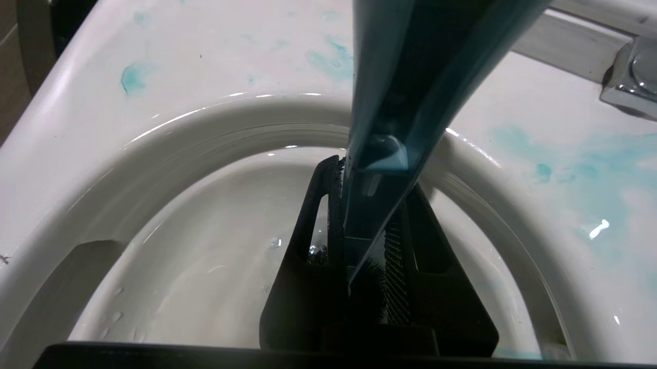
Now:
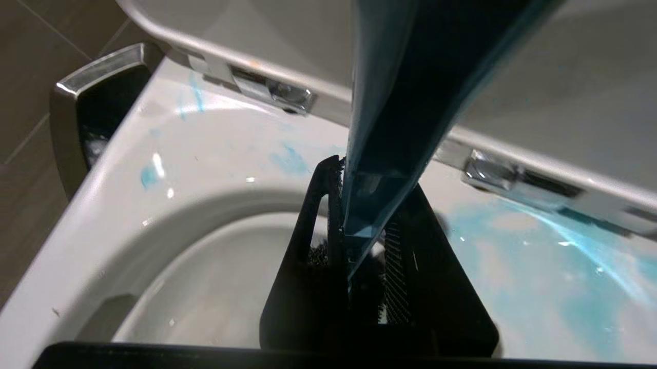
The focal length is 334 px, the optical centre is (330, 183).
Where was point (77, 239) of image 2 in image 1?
[31, 165]
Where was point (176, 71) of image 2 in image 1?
out of view
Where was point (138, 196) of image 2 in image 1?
[118, 107]
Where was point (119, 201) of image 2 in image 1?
[90, 114]
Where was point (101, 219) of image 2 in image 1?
[65, 138]
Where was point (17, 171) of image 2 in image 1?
out of view
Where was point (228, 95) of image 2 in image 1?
out of view
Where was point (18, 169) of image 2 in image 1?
out of view
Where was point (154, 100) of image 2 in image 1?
out of view
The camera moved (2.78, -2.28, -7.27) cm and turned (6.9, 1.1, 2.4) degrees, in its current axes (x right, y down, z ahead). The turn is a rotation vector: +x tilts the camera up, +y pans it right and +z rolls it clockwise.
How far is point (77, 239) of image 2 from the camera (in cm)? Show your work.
Match in image 1: (31, 165)
Lens distortion: small
With the camera's turn undone = (31, 165) rotated by (-6.9, -1.1, -2.4) degrees = (19, 218)
Disparity in x = 19 − 77 = -58 px
Pixels from centre = 19 − 330 = -311 px
Depth = (focal length × move right − pixels from centre × move ahead) ÷ disparity = (334 × 2.78 − (-311) × (-7.27)) ÷ (-58) = (928.52 − 2260.97) ÷ (-58) = -1332.45 ÷ (-58) = 23.0 cm
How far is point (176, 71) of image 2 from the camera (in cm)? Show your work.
Match in image 1: out of view, so can't triangulate
Depth ≈ 27.4 cm
